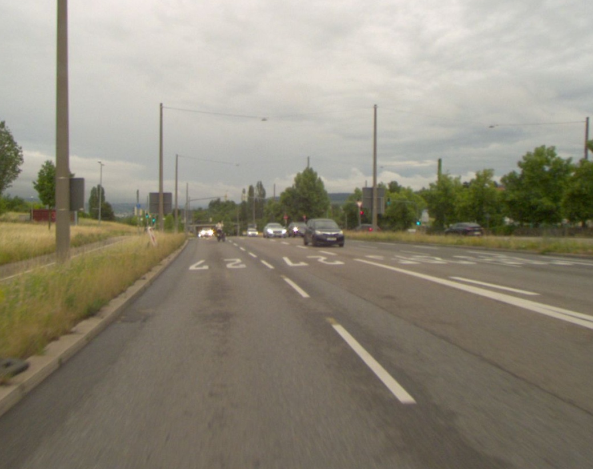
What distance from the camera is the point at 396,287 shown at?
12053 mm

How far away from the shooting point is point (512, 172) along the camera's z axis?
59.6 m

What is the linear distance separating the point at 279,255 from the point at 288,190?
50.2 m

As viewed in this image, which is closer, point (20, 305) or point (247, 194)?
point (20, 305)

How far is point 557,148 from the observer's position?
58595mm

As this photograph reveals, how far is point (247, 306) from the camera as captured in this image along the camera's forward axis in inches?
382

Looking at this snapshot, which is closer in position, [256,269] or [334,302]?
[334,302]

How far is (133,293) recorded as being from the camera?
10572 mm

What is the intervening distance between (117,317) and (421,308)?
5195 millimetres

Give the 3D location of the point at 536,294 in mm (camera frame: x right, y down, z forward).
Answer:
(4908, 1225, 11294)

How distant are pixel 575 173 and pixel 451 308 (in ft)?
150

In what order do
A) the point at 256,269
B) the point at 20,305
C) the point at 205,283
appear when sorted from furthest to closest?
1. the point at 256,269
2. the point at 205,283
3. the point at 20,305

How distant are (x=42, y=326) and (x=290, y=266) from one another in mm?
11440

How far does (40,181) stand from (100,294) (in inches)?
1470

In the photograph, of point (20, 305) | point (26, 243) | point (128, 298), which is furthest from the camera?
point (26, 243)

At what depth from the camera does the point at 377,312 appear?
9.08 meters

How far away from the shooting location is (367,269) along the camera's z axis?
16636 millimetres

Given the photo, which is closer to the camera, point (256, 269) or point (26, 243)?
point (256, 269)

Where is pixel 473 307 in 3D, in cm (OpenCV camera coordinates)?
(301, 127, 939)

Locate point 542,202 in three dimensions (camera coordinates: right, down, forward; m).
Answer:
(24.94, -3.39, 55.80)

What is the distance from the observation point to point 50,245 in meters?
26.3

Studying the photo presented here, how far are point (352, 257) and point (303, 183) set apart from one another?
49875 millimetres

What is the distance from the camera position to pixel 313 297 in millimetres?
10815
